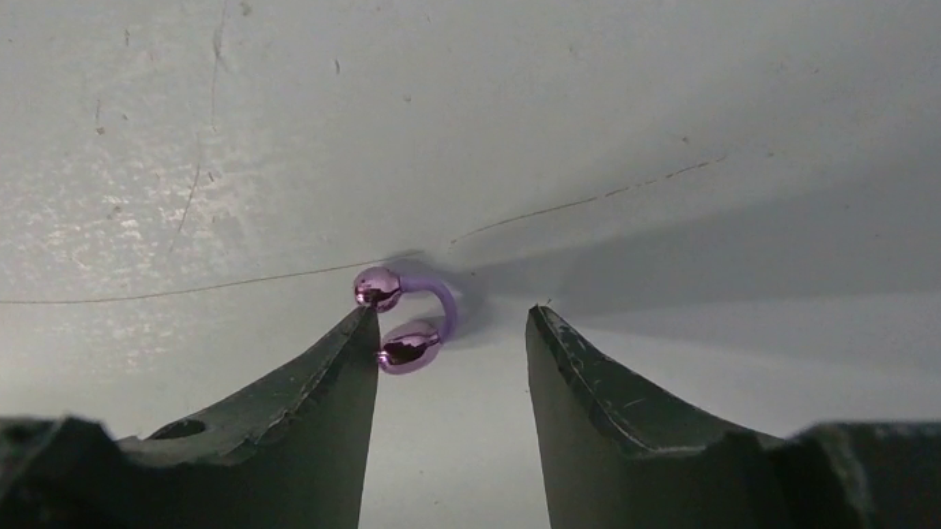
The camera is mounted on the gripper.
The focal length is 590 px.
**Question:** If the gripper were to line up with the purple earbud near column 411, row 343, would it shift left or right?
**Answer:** My answer: left.

